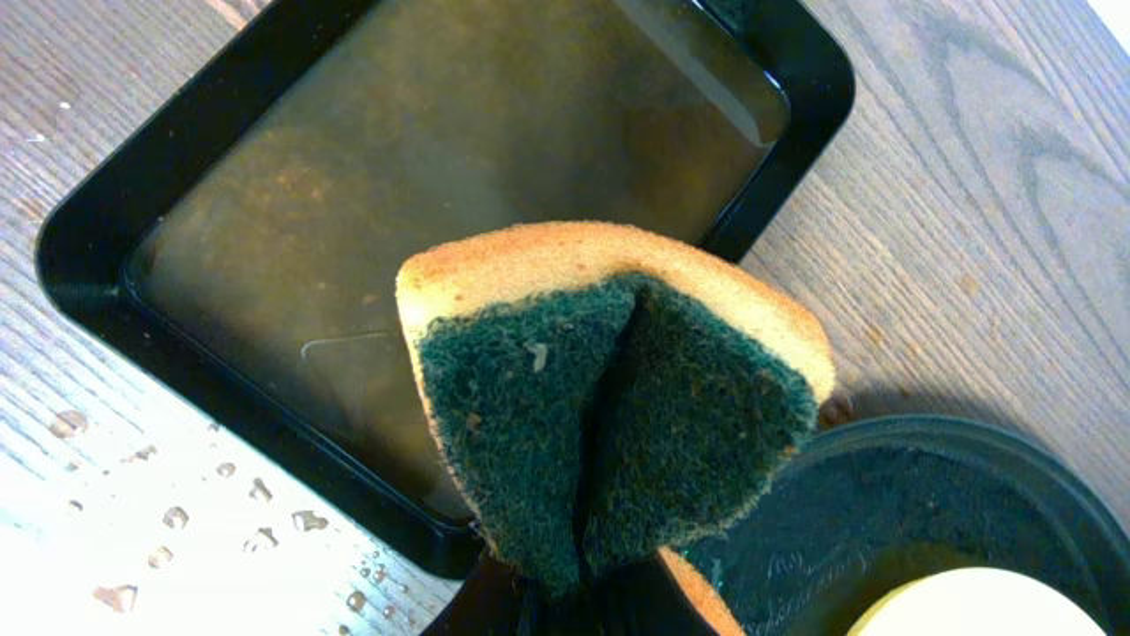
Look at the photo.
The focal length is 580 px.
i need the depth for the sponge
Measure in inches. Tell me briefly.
Estimated at 2.7 inches.

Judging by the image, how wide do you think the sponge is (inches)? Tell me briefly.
Best guess: 1.7 inches.

